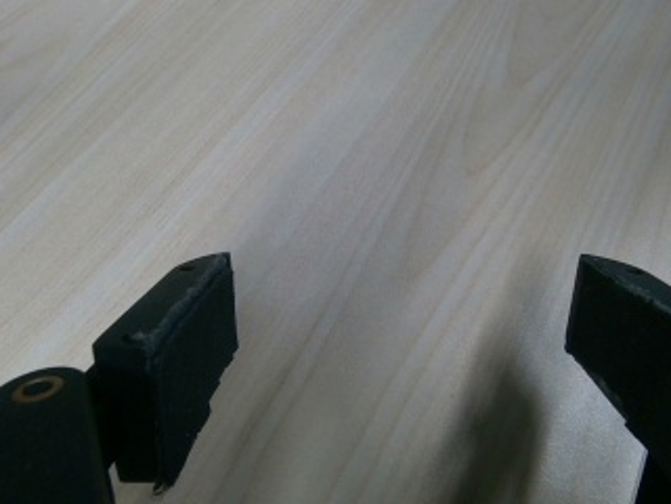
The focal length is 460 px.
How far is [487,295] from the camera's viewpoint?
12.4cm

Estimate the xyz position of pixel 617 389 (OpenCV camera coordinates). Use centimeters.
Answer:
(5.0, 2.4, 7.7)

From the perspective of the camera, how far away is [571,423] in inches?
4.26

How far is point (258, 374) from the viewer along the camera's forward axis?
122 mm

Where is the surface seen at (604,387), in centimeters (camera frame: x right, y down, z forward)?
(5.0, 2.5, 8.1)

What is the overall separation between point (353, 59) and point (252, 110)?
0.042 m

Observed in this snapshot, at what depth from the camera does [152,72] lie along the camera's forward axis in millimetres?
177

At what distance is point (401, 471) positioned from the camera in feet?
0.355

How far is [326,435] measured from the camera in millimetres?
114

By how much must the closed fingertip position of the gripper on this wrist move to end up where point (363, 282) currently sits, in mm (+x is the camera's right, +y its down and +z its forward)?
(-8, 1, 17)

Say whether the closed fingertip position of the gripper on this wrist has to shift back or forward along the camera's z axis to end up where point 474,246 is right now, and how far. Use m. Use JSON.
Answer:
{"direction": "forward", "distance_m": 0.018}

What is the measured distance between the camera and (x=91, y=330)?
0.133 meters

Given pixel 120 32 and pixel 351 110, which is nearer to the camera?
pixel 351 110

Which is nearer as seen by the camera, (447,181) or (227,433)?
(227,433)

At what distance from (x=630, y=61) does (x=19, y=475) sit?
0.196m

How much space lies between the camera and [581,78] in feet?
0.503

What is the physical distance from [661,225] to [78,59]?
21.5 cm

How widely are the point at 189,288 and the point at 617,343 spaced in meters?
0.076

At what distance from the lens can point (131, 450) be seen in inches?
2.69

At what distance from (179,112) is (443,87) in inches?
3.72

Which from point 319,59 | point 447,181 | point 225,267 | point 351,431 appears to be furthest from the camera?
point 319,59

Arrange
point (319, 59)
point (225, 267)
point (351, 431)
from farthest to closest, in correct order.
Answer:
1. point (319, 59)
2. point (351, 431)
3. point (225, 267)

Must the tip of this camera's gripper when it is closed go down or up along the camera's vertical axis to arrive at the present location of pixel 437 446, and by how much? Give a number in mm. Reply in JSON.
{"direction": "down", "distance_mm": 40}

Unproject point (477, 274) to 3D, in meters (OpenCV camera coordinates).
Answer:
(0.040, 0.006, 0.127)

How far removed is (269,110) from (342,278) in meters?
0.070

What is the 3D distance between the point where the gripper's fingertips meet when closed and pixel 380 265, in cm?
1.9

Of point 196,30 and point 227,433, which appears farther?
point 196,30
